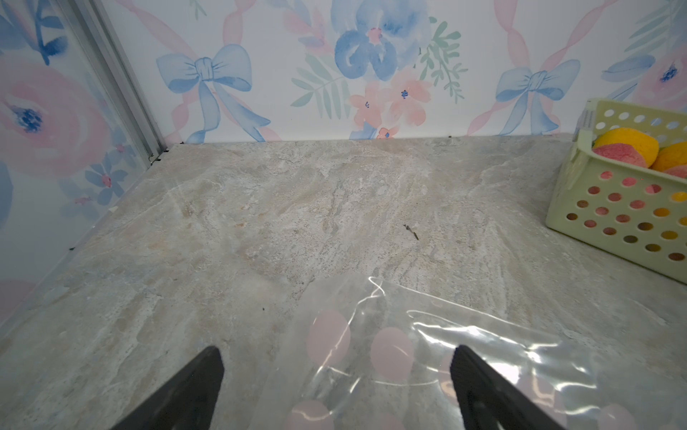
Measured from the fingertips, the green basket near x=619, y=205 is 284 mm away.
